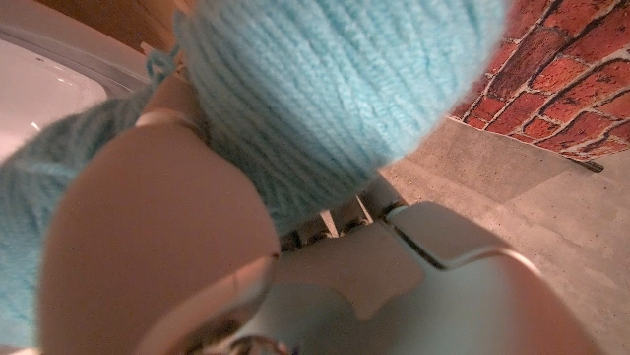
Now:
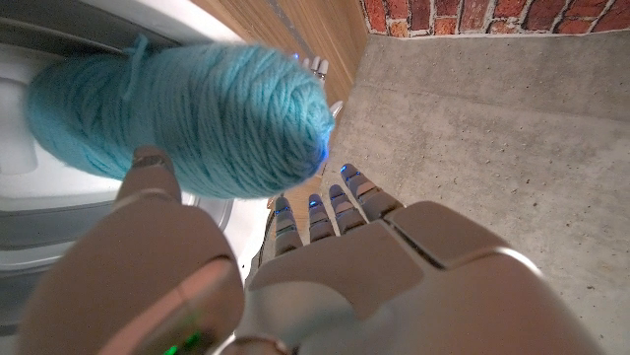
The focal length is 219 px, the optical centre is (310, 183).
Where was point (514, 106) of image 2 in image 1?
[430, 168]
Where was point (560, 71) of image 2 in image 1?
[463, 151]
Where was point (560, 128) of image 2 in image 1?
[456, 194]
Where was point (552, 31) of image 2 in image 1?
[463, 120]
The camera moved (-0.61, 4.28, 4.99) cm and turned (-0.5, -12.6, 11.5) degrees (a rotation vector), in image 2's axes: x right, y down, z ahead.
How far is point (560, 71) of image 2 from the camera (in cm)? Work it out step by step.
Same point in image 1: (463, 151)
Lens distortion: small, but non-square pixels can throw off triangulation
Depth ~ 55.6 cm
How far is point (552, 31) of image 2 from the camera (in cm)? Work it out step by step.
Same point in image 1: (463, 120)
Lens distortion: small, but non-square pixels can throw off triangulation
Depth ~ 55.5 cm
